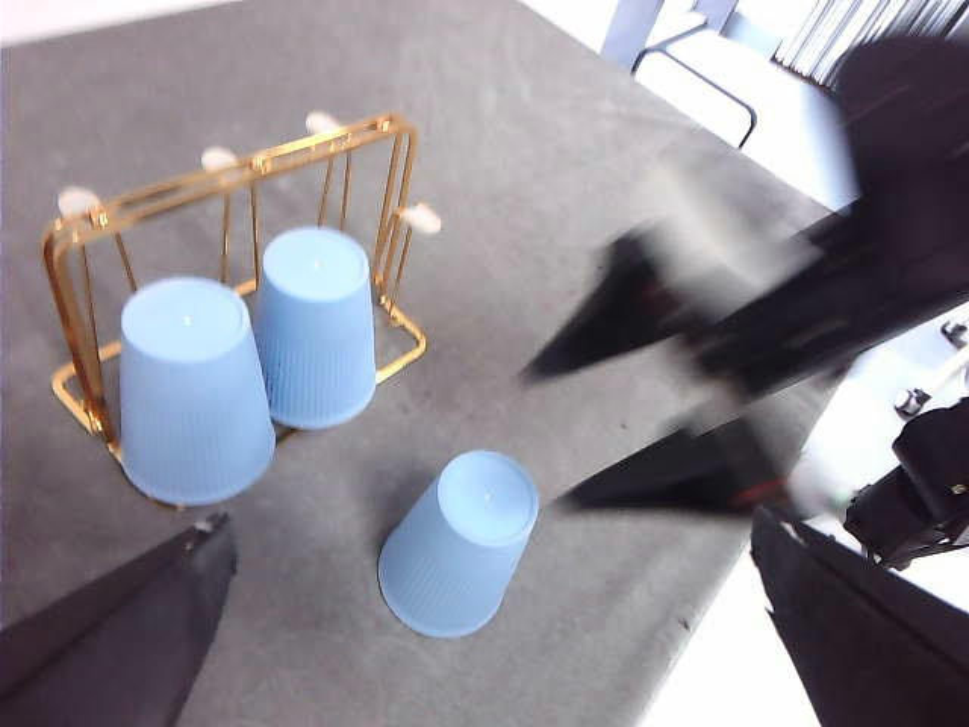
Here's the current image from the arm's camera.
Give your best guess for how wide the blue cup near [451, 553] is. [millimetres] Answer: About 68 mm, judging by the image.
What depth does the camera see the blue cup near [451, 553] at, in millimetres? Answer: It's about 362 mm away.
